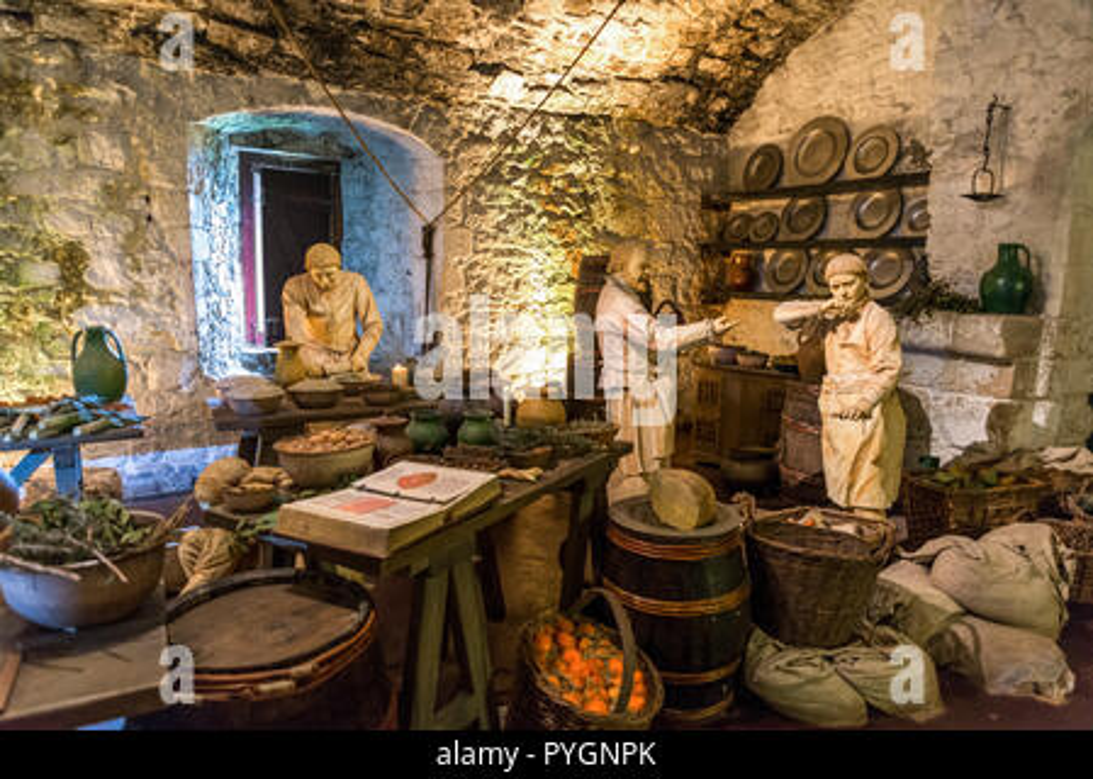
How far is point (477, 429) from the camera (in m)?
2.565
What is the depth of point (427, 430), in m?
2.609
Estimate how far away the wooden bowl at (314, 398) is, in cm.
379.5
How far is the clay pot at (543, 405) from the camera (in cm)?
298.0
